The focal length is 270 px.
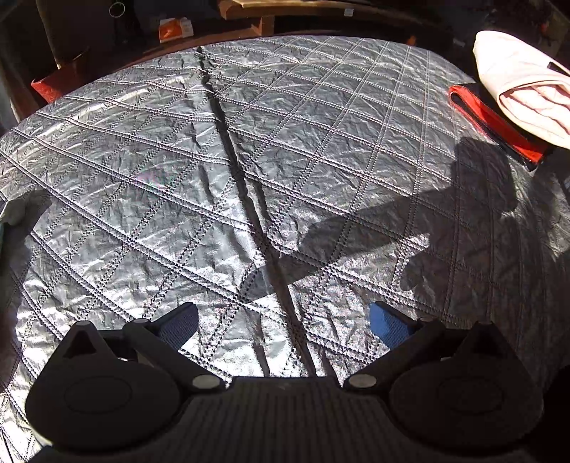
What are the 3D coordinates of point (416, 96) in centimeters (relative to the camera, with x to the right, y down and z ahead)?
(20.1, -22.0, 32.1)

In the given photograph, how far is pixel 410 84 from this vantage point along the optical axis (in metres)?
0.341

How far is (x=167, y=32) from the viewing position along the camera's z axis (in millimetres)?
663

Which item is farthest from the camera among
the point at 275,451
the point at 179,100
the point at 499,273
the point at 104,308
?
the point at 179,100

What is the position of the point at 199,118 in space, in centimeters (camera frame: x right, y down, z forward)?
(-9.2, -13.5, 25.7)

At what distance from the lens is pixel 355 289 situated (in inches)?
7.04

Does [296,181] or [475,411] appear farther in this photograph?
[296,181]

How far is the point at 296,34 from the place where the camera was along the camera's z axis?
0.733 meters

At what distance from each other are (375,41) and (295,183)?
46.5 cm

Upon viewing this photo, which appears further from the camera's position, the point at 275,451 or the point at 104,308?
the point at 104,308

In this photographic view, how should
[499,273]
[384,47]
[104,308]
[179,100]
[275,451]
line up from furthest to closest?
[384,47], [179,100], [499,273], [104,308], [275,451]

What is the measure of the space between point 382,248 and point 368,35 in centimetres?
110.9

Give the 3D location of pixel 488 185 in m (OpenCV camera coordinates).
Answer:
(0.250, -0.070, 0.247)

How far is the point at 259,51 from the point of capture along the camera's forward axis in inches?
13.53

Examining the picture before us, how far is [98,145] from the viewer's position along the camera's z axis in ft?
0.777

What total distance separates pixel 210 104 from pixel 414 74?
1.202 feet

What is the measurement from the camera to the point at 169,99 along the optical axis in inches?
10.95

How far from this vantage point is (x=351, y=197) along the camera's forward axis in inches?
8.55

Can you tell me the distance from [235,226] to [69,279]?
15.0 cm

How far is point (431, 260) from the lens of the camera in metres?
0.193

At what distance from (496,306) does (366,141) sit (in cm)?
21.0

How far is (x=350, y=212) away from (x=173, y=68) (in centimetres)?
34.4

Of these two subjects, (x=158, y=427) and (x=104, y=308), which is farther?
(x=104, y=308)
